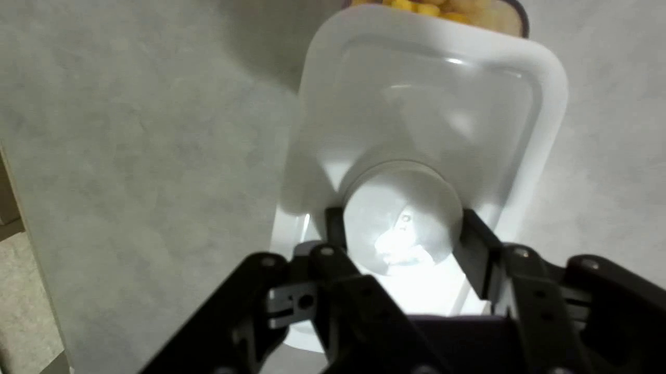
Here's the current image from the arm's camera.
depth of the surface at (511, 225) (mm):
176
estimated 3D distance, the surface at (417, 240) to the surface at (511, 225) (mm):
49
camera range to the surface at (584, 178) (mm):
383
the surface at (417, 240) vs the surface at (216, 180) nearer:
surface at (417, 240)
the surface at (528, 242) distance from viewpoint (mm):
418
